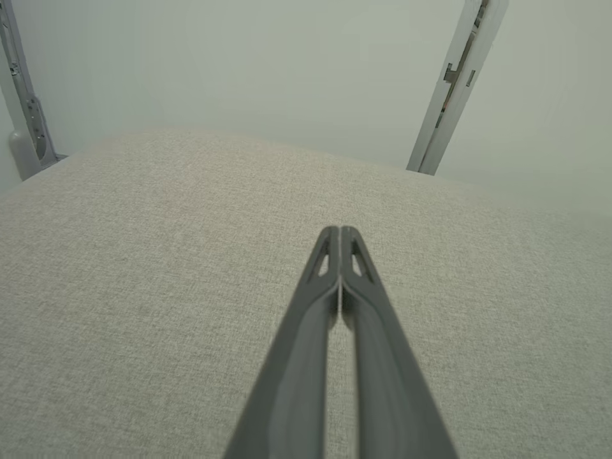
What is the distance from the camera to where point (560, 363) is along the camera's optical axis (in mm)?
219

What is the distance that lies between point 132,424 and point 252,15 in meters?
0.721

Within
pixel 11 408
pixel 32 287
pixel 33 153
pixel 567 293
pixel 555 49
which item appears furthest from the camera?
pixel 33 153

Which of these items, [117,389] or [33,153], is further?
[33,153]

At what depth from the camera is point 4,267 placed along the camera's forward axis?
23.0 centimetres

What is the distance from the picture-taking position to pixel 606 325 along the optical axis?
0.829 ft

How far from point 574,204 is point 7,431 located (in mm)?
1064

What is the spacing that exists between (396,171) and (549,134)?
503 mm

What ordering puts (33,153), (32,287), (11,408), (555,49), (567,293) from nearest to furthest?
(11,408)
(32,287)
(567,293)
(555,49)
(33,153)

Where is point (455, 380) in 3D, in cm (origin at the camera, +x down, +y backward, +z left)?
(10.2, -20.3, -10.1)

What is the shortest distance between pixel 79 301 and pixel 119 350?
51mm

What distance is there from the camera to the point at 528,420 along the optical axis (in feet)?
0.620

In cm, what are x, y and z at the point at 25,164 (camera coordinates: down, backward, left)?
(-13.5, -65.3, 57.7)

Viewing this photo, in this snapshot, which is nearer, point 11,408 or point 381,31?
point 11,408

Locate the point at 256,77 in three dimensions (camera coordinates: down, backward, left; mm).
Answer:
(-350, -706, 111)

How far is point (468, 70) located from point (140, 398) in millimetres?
764

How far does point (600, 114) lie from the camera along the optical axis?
24.63 inches

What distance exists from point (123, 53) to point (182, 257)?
71.2cm

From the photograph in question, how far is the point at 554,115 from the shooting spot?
645mm

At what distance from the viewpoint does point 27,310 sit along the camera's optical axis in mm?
206

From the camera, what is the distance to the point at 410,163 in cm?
77.0

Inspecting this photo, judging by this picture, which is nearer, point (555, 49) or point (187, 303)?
point (187, 303)

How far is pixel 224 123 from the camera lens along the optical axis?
781 mm
